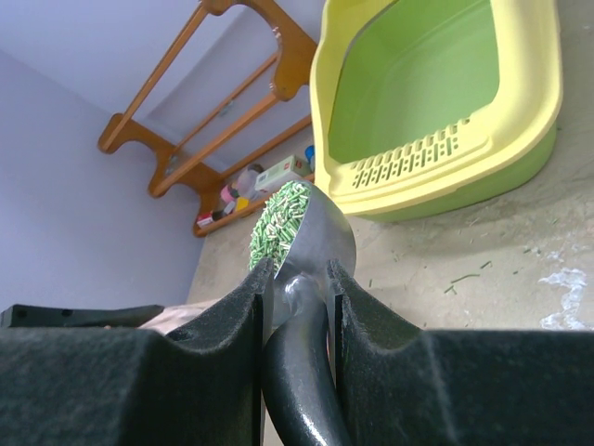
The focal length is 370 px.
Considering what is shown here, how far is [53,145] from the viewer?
768mm

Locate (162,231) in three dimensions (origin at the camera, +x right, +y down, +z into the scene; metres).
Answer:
(-0.341, 0.009, 0.883)

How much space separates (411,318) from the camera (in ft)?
1.293

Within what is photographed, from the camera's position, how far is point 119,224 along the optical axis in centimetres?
82.1

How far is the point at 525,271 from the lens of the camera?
32.6 cm

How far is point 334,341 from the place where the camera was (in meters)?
0.110

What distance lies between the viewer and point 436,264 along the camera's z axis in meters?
0.398

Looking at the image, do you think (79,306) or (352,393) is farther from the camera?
(79,306)

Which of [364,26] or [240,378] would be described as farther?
[364,26]

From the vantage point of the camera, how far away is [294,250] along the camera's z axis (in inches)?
6.24

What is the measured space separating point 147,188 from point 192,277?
0.799 ft

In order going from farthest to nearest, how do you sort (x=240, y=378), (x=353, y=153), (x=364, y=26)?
(x=364, y=26) → (x=353, y=153) → (x=240, y=378)

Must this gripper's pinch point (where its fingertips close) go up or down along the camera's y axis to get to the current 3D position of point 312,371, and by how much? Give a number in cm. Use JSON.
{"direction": "down", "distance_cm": 2.2}

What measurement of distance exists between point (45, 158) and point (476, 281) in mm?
837

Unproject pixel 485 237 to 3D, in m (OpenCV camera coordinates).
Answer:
(0.186, 0.010, 0.369)

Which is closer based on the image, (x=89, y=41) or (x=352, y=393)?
(x=352, y=393)

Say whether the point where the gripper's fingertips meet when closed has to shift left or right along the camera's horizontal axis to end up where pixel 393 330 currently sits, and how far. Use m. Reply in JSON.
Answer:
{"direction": "right", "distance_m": 0.020}

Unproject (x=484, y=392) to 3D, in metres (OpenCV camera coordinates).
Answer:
(0.016, 0.014, 0.031)

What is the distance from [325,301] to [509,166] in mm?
262

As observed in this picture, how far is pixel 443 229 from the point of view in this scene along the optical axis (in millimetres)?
410

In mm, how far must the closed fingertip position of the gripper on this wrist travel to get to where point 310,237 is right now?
18

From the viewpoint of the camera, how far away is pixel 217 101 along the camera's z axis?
2.516ft

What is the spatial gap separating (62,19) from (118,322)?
63.0cm

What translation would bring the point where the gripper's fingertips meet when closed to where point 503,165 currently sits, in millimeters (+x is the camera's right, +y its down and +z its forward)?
(165, -66, 146)

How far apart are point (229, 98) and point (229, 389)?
0.730 metres

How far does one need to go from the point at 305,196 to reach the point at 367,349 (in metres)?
0.120

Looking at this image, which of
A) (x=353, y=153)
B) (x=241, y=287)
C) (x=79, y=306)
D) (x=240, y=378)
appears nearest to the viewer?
(x=240, y=378)
